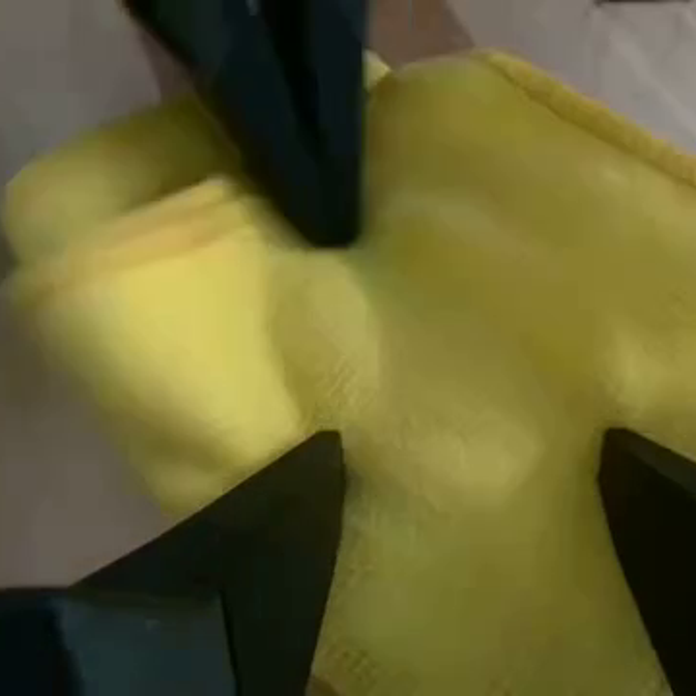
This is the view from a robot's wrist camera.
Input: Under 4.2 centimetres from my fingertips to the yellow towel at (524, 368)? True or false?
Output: true
